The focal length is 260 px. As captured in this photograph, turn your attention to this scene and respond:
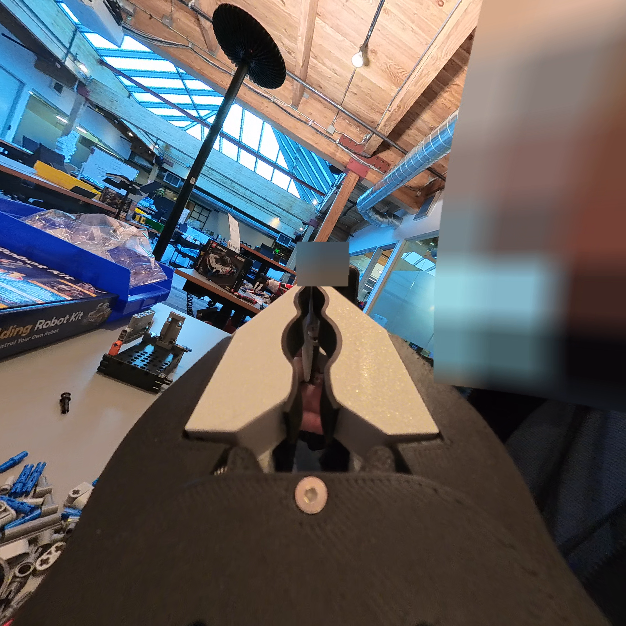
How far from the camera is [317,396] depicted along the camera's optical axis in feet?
0.786

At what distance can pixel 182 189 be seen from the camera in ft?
4.624

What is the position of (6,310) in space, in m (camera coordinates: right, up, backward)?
(-0.287, 0.002, -0.246)

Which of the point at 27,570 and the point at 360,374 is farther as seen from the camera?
the point at 27,570

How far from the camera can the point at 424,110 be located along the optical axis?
3147mm

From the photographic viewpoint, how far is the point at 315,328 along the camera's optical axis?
0.524ft

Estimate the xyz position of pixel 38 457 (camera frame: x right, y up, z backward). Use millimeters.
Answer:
(-206, -109, -198)

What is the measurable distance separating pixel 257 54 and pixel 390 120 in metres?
2.381

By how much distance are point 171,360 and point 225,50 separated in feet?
6.074

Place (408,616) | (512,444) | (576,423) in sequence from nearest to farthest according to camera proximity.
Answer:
1. (408,616)
2. (576,423)
3. (512,444)

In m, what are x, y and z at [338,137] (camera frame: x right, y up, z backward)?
(0.387, 2.697, -4.027)

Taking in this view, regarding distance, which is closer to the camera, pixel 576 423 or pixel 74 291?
pixel 576 423

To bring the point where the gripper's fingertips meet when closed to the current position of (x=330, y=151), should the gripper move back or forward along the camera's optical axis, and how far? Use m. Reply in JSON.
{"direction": "forward", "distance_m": 3.879}

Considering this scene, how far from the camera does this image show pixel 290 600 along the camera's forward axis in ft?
0.125

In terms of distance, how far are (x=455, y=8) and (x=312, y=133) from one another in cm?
221.8

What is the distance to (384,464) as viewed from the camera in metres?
0.057

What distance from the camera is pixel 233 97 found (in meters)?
1.405

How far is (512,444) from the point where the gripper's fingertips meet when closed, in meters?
0.277

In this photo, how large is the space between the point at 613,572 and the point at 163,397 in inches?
11.33

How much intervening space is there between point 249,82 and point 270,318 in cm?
489.6

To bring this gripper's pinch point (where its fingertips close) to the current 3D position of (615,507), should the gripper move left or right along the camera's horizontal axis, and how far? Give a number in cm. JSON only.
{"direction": "right", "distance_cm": 21.6}

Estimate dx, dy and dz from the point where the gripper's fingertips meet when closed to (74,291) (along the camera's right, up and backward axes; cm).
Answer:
(-32.3, 1.4, -20.3)

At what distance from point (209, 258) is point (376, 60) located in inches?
114.53

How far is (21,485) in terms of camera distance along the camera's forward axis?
0.172m

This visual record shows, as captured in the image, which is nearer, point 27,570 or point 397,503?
point 397,503

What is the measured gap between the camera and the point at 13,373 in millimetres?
259

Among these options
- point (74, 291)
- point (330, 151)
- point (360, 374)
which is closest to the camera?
point (360, 374)
